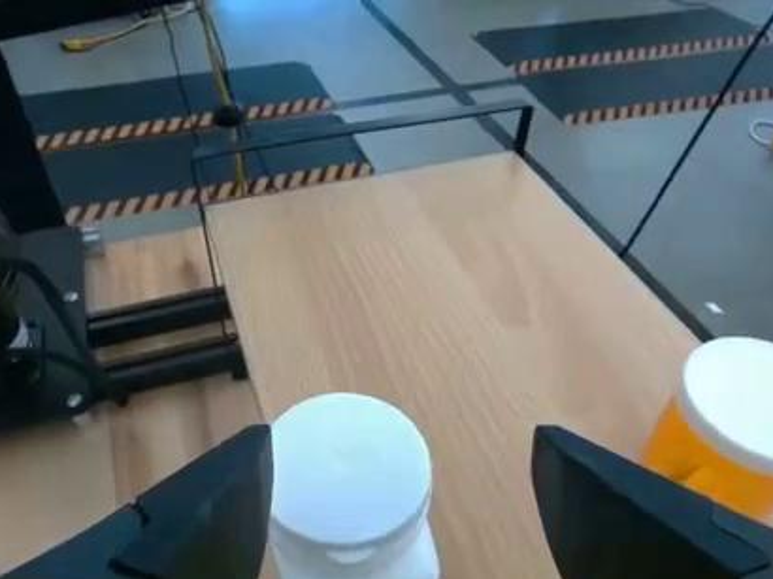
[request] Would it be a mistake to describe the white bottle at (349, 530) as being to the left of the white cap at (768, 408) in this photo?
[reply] No.
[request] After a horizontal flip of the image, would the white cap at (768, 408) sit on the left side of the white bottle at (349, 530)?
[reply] Yes.
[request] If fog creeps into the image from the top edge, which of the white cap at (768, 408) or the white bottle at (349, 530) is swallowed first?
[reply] The white cap.
